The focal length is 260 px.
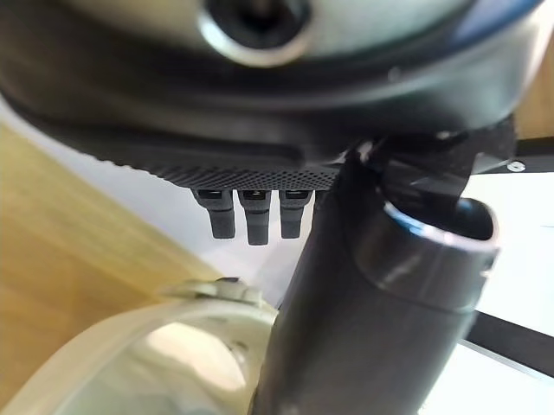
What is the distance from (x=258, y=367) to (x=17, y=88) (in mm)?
214

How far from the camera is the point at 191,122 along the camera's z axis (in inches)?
2.21

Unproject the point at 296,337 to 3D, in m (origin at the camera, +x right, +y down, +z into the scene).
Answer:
(0.002, 0.035, 0.076)

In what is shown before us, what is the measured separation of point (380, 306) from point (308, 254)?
0.075 ft

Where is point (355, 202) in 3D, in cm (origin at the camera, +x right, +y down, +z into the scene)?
(1.6, -0.4, 6.3)

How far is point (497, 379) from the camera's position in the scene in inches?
7.65

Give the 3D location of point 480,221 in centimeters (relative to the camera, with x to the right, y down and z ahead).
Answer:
(4.5, 0.1, 6.2)

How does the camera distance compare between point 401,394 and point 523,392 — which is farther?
point 523,392

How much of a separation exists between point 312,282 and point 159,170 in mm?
52

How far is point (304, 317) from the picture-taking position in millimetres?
74

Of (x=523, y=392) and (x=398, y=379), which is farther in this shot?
(x=523, y=392)

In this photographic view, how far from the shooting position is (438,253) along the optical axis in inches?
2.20

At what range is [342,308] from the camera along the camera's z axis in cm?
6.6

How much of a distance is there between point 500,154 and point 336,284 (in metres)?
0.050

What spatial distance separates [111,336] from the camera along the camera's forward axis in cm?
13.9

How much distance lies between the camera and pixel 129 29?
0.141ft

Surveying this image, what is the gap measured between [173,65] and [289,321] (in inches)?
2.73

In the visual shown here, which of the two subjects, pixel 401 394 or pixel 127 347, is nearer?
pixel 401 394

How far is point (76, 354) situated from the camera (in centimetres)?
12.4

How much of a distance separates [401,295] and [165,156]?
65 millimetres

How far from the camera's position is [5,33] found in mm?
41
